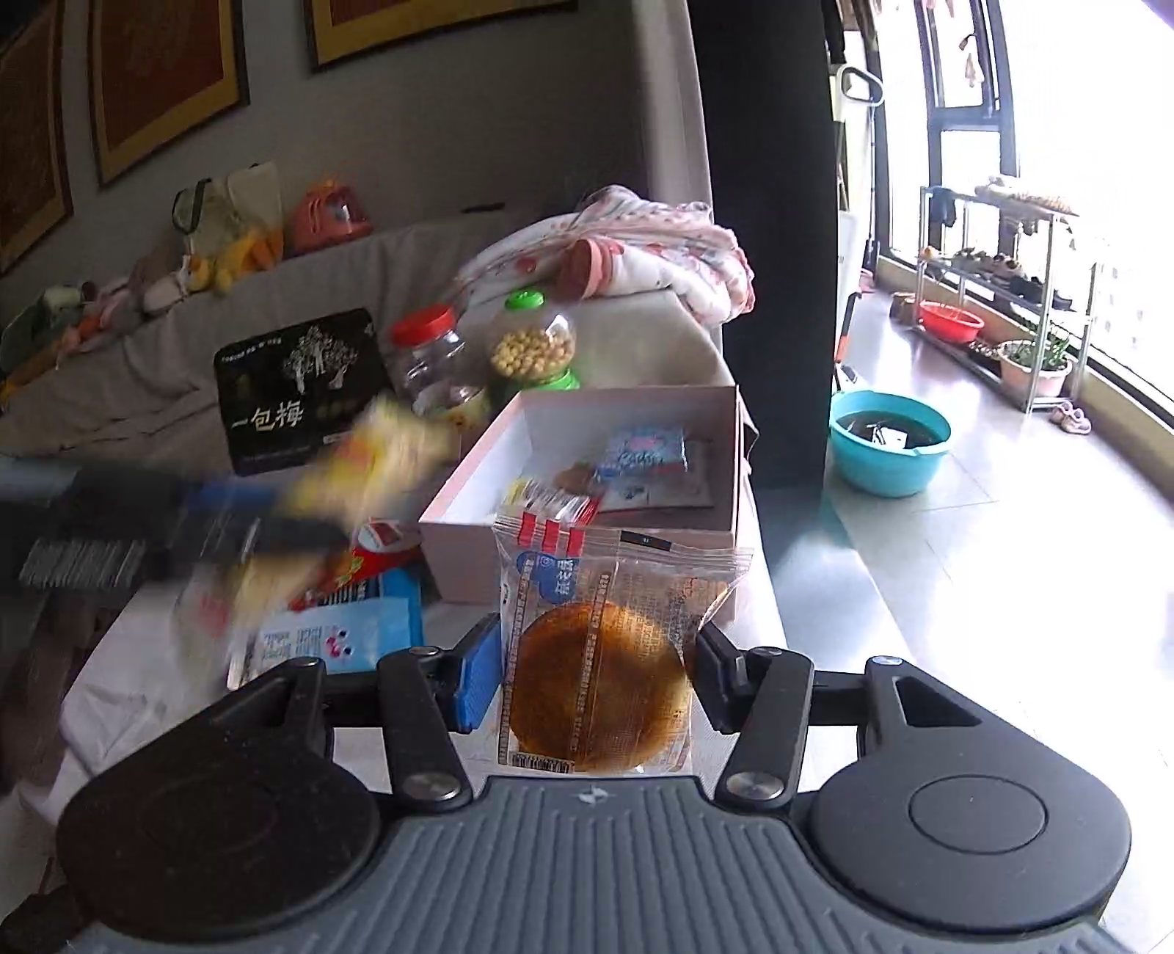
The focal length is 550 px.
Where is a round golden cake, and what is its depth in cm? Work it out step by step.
Pixel: (637, 690)
Opposite edges: (514, 677), (688, 698)
Span in the image = √((688 − 514)² + (698 − 677)²) = 175 px
Physical span ≈ 3.9 cm
Distance from the camera = focal length × physical span ÷ span in the image = 550 × 3.9 ÷ 175 = 12.3 cm
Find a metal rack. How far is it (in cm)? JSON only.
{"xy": [1029, 402], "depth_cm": 152.8}
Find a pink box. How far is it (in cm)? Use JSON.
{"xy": [544, 432], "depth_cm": 49.8}
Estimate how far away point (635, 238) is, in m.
0.56
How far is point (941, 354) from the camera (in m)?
2.08
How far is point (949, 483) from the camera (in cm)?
129.0
